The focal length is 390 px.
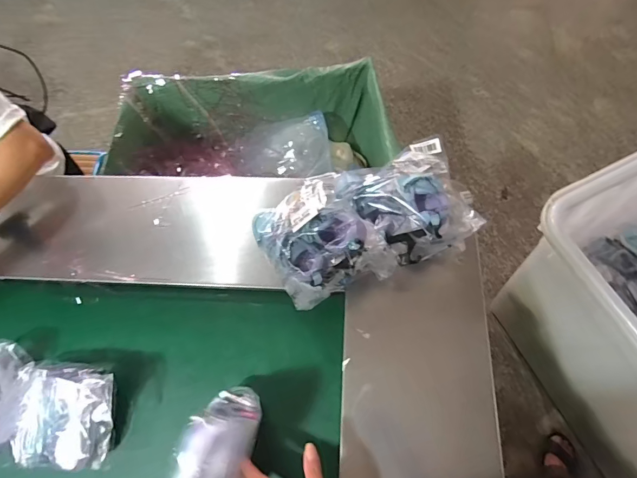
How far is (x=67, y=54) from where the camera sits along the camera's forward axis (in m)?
2.138

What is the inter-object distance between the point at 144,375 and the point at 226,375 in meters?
0.149

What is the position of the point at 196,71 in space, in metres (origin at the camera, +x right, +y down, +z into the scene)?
(-0.625, -0.860, 2.004)

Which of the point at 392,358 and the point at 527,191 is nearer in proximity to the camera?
the point at 392,358

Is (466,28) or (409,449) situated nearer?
(409,449)

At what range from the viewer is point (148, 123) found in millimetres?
1131

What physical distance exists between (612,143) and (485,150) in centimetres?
54.8

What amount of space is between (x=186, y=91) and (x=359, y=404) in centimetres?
96.1

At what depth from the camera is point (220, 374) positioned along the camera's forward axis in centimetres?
71.4

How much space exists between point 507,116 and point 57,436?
6.032 ft

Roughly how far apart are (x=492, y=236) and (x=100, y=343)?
52.51 inches

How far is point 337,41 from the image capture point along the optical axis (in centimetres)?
198.6

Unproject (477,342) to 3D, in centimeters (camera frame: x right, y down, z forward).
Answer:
(27.0, 17.7, 64.9)

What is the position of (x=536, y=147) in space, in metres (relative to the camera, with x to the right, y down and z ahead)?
(0.917, -0.384, 1.614)

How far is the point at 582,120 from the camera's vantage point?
167.9 cm

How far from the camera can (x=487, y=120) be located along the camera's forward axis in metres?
1.677

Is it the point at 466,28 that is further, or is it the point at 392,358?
the point at 466,28

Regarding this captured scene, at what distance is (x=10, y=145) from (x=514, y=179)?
5.250ft

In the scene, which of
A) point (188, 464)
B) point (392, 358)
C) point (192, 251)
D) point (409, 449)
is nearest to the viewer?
point (188, 464)

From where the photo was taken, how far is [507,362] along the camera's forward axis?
4.281 ft

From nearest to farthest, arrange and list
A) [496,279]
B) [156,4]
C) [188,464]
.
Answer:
1. [188,464]
2. [496,279]
3. [156,4]

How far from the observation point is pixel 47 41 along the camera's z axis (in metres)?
2.251

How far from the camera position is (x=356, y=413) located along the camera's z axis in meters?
0.628
